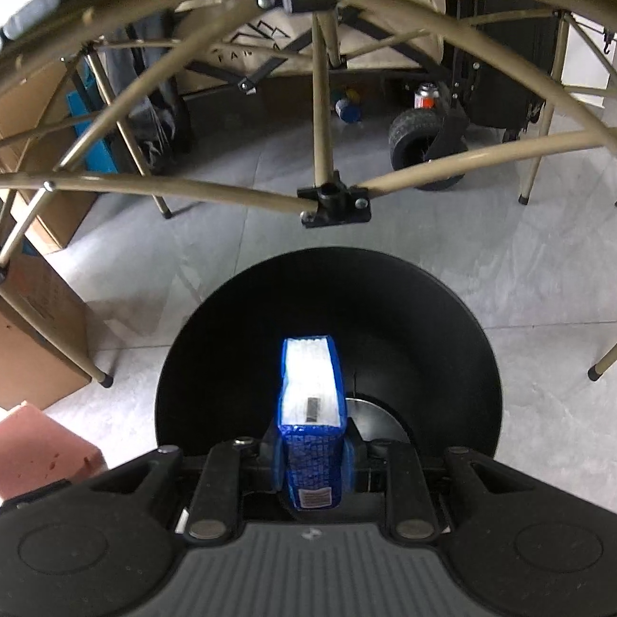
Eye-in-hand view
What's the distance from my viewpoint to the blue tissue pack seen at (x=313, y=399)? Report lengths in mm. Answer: Maybe 125 mm.
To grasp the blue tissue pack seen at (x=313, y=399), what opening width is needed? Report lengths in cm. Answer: I'd say 2.3 cm.
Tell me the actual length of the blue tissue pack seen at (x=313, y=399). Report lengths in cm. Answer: Probably 7.4 cm.
